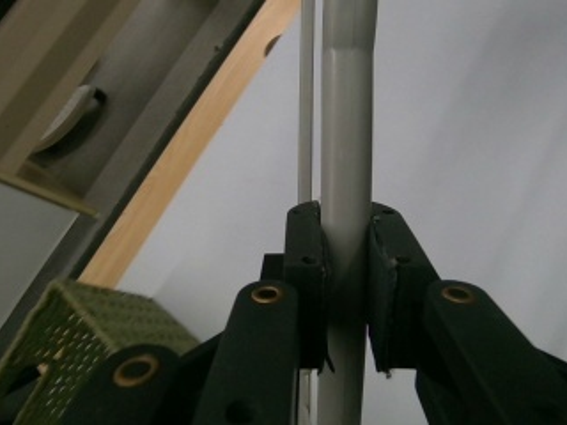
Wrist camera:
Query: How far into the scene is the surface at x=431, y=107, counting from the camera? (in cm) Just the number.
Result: 38.3
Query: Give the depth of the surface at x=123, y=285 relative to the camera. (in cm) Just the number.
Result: 48.3
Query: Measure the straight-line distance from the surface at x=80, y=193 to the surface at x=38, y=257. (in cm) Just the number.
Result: 33.6
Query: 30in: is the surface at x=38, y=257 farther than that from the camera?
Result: yes
